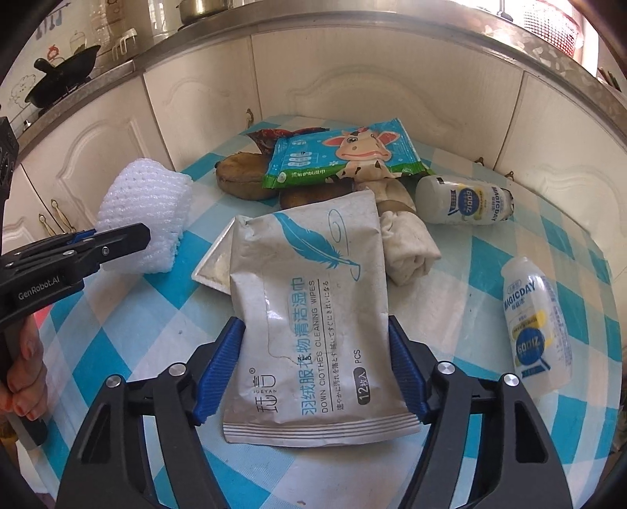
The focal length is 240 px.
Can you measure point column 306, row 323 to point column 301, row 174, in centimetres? Around 10.7 centimetres.
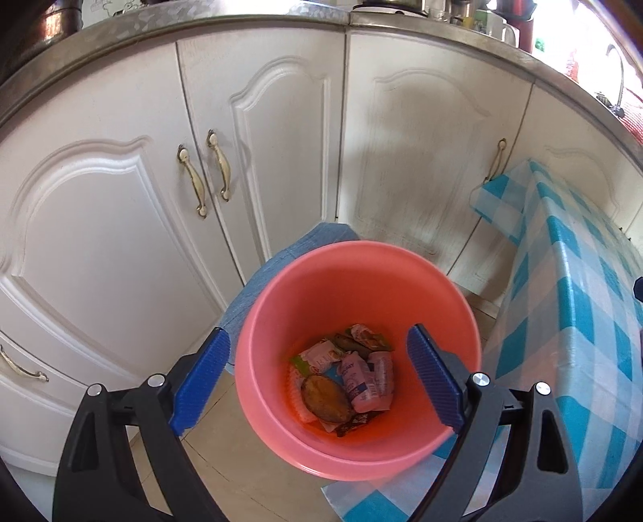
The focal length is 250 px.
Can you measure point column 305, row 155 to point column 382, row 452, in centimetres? Around 56.1 centimetres.
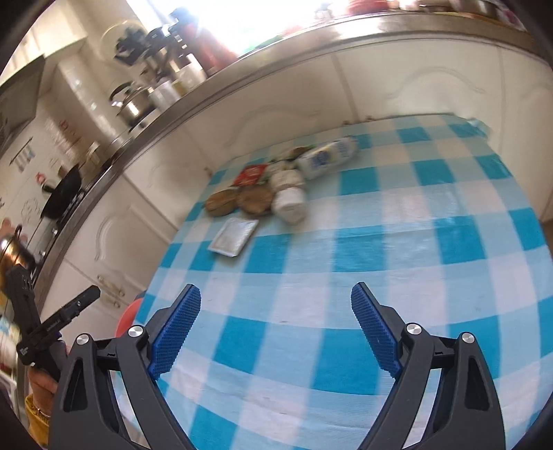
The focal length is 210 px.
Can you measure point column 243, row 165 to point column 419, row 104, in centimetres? Around 42.0 centimetres.
